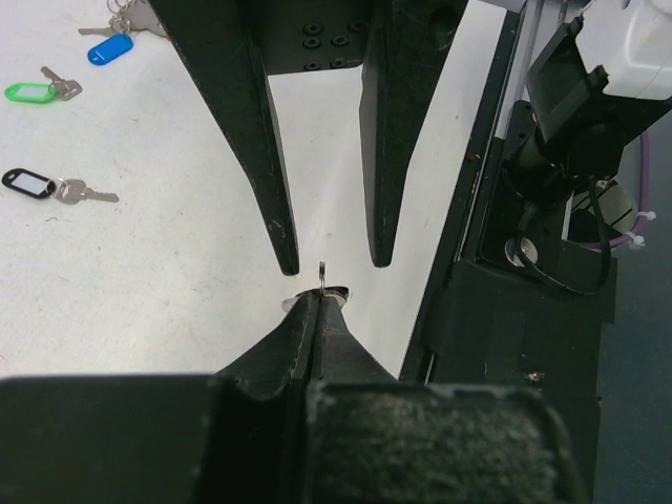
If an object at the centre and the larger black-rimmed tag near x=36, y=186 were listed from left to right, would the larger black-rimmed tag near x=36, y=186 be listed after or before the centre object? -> before
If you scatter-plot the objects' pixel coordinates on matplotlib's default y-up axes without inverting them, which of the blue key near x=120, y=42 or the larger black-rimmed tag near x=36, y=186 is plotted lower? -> the blue key
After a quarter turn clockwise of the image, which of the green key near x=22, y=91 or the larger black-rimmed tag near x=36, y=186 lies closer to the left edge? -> the larger black-rimmed tag
